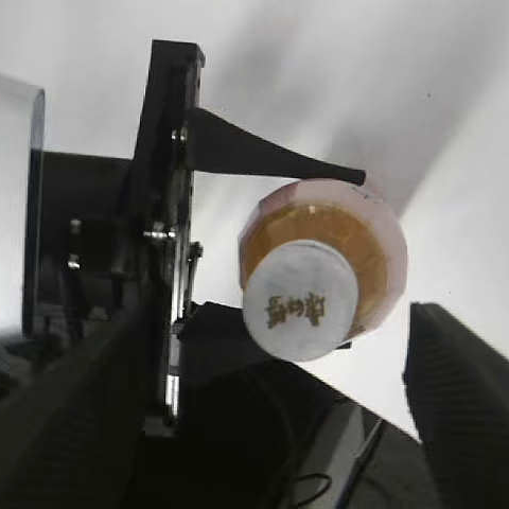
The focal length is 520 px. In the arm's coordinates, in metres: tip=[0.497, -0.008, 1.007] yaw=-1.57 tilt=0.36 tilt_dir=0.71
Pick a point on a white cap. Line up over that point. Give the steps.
White cap: at (300, 296)
Spot straight below the gripper: (286, 331)
Gap right in the image ≈ 0.004 m
Gap up in the image ≈ 0.009 m
Image right, in the arm's axes = (cos(yaw), sin(yaw)) = (cos(-1.57), sin(-1.57)) = (0.001, -1.000)
Image up, in the arm's axes = (-sin(yaw), cos(yaw)) = (1.000, 0.001)
Move = gap right × image right + gap up × image up = 0.004 × (0.001, -1.000) + 0.009 × (1.000, 0.001) = (0.009, -0.004) m
Goal = tip + move = (0.497, -0.008) + (0.009, -0.004) = (0.506, -0.012) m
Distance to move = √(0.009² + (-0.004)²) = 0.010 m
Lined up before moving (within 0.02 m)? 0.010 < 0.02, so yes
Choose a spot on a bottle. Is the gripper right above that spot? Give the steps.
Bottle: at (325, 260)
Spot straight below the gripper: (286, 331)
Gap right in the image ≈ 0.009 m
Gap up in the image ≈ 0.017 m
Image right, in the arm's axes = (cos(yaw), sin(yaw)) = (cos(-1.57), sin(-1.57)) = (0.001, -1.000)
Image up, in the arm's axes = (-sin(yaw), cos(yaw)) = (1.000, 0.001)
Move = gap right × image right + gap up × image up = 0.009 × (0.001, -1.000) + 0.017 × (1.000, 0.001) = (0.017, -0.009) m
Goal = tip + move = (0.497, -0.008) + (0.017, -0.009) = (0.514, -0.017) m
Distance to move = √(0.017² + (-0.009)²) = 0.019 m
Lined up (within 0.02 m)? 0.019 < 0.02, so yes
